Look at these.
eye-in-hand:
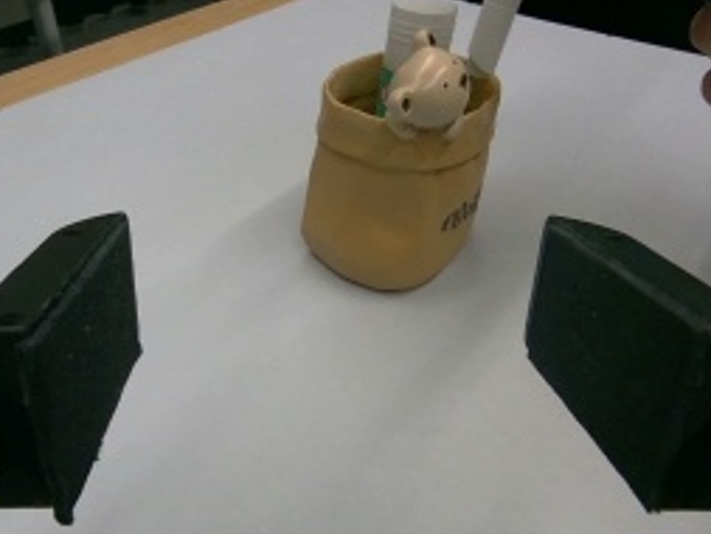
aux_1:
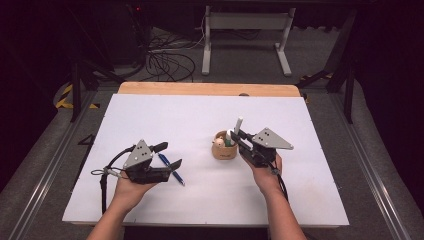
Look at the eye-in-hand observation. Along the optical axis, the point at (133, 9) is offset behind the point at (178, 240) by 206.6 centimeters.
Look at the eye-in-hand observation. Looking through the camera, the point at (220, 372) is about 23.0 centimeters away.
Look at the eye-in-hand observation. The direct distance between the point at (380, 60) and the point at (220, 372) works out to 15.3 centimeters.
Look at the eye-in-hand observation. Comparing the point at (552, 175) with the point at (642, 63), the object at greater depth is the point at (642, 63).
